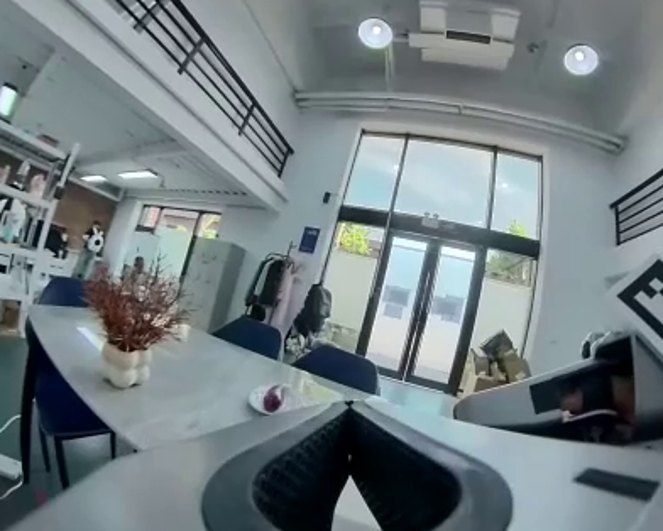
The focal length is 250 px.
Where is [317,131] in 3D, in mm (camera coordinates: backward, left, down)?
(-4948, 312, -2769)

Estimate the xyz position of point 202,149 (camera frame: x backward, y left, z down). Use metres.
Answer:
(-2.899, 1.621, -1.457)

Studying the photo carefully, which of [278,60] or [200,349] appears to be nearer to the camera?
[200,349]

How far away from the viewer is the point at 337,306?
437.5cm

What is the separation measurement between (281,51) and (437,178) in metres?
3.63

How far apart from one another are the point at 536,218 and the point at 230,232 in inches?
226.75

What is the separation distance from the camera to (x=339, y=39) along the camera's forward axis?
3.98 metres

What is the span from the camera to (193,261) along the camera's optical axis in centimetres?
450.2

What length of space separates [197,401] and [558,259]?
15.826 feet

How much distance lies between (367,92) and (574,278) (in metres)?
4.79

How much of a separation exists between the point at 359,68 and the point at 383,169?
7.485 feet

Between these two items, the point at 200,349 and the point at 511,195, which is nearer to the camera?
the point at 200,349

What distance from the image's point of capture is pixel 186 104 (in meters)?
2.44

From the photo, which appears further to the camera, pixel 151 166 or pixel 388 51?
pixel 151 166

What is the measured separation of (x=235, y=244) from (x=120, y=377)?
4.32 meters

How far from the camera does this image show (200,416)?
0.43 metres

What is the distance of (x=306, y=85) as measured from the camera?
4671 millimetres

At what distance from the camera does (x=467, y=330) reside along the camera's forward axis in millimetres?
3698

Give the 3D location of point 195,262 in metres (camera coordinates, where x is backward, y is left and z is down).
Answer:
(-4.485, 2.537, -0.063)

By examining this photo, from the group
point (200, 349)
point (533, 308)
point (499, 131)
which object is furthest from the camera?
point (499, 131)

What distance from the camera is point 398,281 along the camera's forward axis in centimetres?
419.0

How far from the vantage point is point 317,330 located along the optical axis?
368.6 cm

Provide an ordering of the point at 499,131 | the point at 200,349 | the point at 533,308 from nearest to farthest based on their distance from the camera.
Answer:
1. the point at 200,349
2. the point at 533,308
3. the point at 499,131
